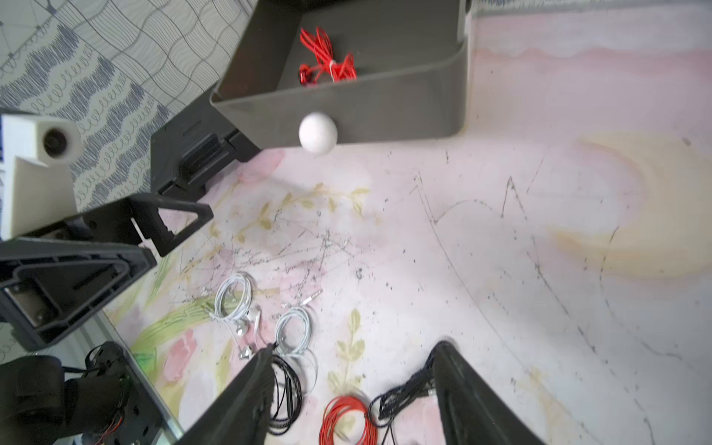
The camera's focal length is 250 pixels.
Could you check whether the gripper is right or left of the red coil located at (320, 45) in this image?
Right.
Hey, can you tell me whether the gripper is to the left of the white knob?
Nope.
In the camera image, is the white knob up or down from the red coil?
Down.
